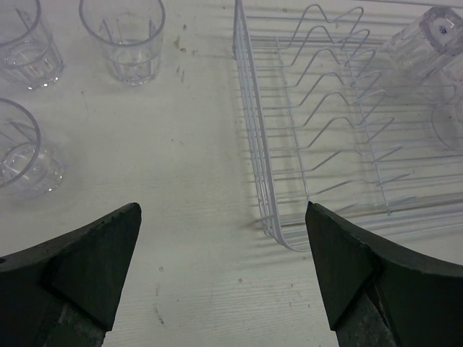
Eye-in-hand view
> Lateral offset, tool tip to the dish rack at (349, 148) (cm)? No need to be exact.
Close to 17 cm right.
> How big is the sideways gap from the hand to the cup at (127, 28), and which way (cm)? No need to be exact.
13 cm left, more or less.
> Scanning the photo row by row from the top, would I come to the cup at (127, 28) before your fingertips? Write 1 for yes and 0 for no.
1.
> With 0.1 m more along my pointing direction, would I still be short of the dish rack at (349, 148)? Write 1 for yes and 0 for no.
1
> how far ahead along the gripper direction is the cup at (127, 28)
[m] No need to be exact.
About 0.30 m along the axis.
